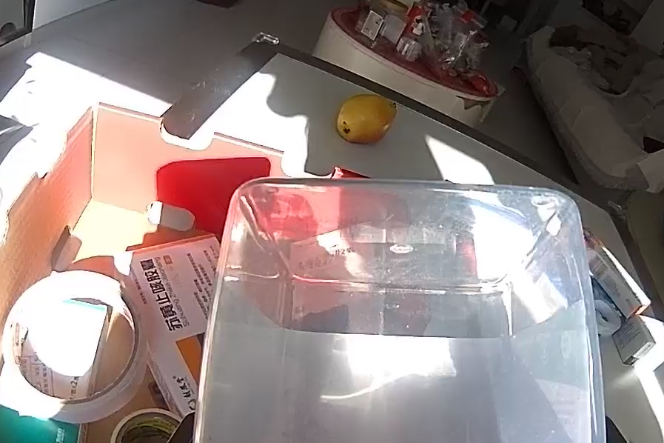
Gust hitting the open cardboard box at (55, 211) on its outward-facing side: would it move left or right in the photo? right
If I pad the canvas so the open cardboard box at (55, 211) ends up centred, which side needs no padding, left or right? right
